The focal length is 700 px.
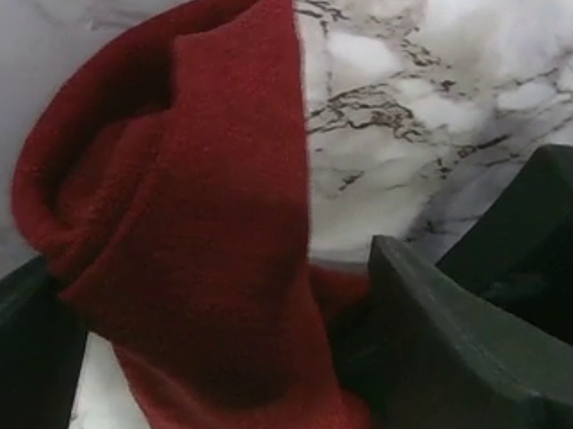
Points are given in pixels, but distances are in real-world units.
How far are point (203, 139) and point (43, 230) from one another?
3.5 centimetres

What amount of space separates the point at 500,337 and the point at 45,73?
0.091 metres

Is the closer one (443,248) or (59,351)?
(59,351)

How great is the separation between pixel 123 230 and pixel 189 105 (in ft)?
0.079

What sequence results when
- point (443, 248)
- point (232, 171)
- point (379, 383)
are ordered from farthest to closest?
point (443, 248)
point (379, 383)
point (232, 171)

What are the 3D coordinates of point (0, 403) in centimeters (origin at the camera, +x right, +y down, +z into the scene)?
(-4.0, 2.6, 9.6)

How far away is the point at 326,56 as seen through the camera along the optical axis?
15.9cm

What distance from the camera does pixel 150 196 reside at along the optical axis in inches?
4.57

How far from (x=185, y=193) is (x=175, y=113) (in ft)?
0.046

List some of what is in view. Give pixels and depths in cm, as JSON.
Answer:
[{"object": "napkin", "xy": [194, 264], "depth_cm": 12.5}]

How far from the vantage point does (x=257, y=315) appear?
0.445 feet

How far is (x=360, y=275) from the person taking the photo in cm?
20.8

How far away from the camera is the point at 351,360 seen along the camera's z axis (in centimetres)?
18.7

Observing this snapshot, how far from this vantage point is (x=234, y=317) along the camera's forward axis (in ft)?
0.439

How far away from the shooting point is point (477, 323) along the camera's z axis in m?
0.097

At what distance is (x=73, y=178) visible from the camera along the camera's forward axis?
5.12 inches

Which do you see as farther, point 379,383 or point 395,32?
point 379,383

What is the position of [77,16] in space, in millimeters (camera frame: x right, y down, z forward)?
(-38, -36, 124)
